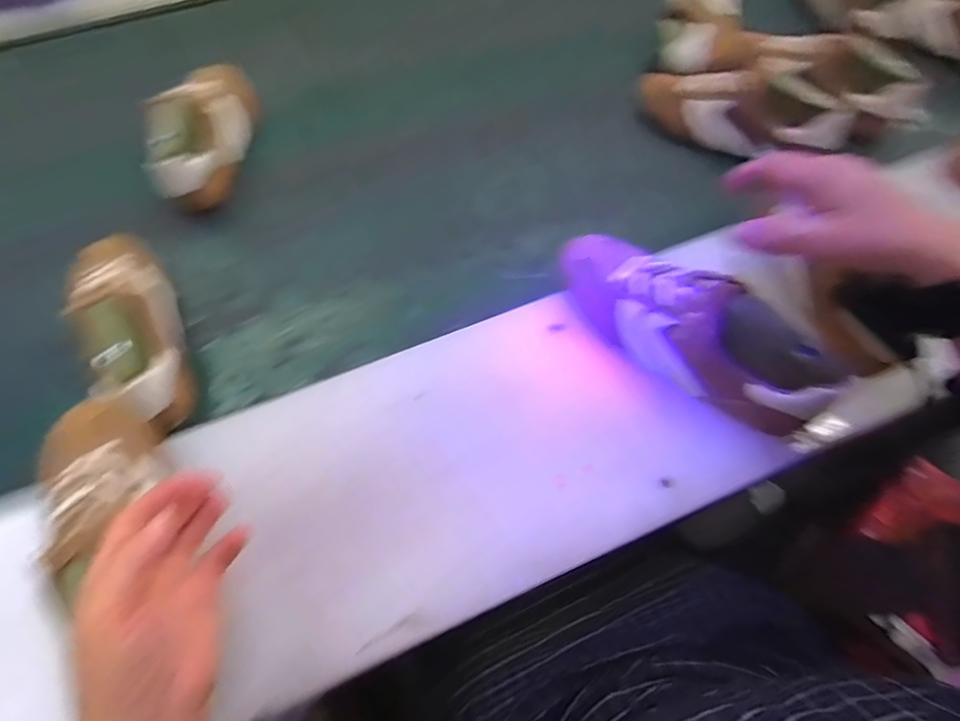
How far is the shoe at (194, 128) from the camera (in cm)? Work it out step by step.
Edges: (201, 68), (201, 211)
Actual size across the view ≈ 18.7 cm
Apparent size = 211 - 68 = 143 px
Focal length ≈ 530 px
Distance from the camera = focal length · actual size / apparent size = 530 · 18.7 / 143 = 69.3 cm
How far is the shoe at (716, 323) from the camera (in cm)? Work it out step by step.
Edges: (560, 250), (829, 402)
Actual size across the view ≈ 27.0 cm
Apparent size = √((829 - 560)² + (402 - 250)²) = 309 px
Distance from the camera = focal length · actual size / apparent size = 530 · 27.0 / 309 = 46.3 cm
